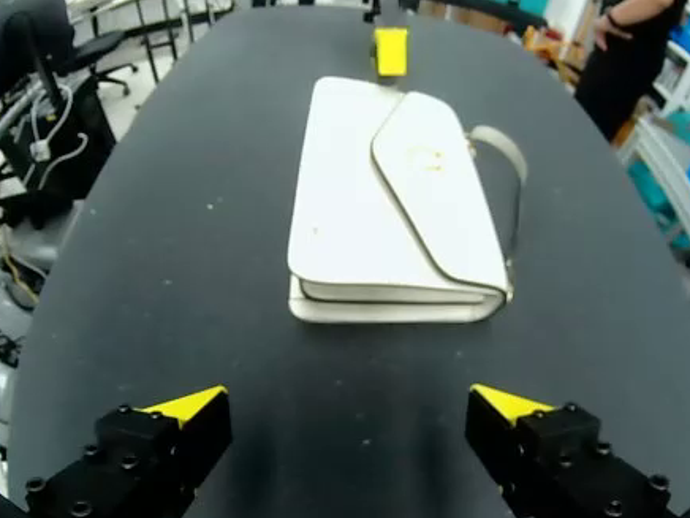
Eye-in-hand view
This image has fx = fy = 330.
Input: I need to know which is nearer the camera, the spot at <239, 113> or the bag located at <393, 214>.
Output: The bag located at <393, 214> is nearer the lens.
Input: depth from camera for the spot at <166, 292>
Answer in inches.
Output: 8 in, roughly.
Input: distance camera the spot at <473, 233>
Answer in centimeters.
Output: It's about 20 cm away.
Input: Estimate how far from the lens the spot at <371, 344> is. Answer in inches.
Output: Looks like 8 in.
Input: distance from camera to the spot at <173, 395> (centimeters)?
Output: It's 18 cm away.
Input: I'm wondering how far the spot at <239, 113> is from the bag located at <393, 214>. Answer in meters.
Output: Around 0.24 m, point to point.
